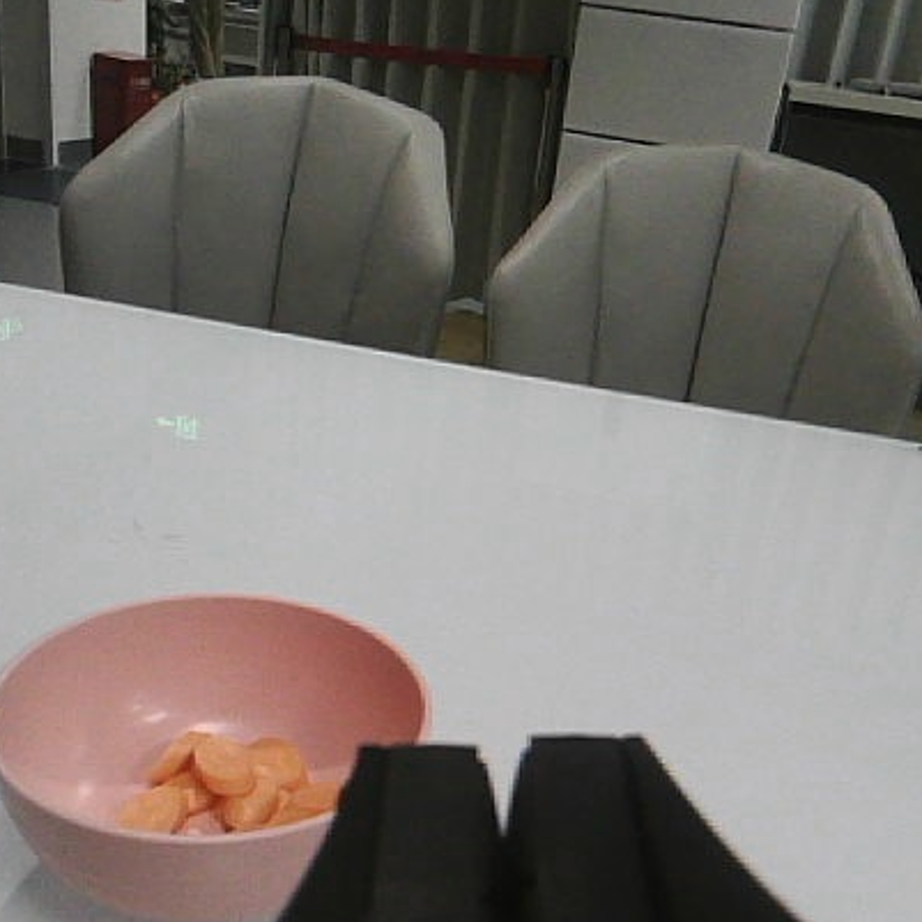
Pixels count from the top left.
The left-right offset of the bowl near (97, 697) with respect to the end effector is 133mm to the left.
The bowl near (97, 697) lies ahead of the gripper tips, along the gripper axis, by 241mm.
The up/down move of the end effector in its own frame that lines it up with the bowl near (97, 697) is 122mm down.
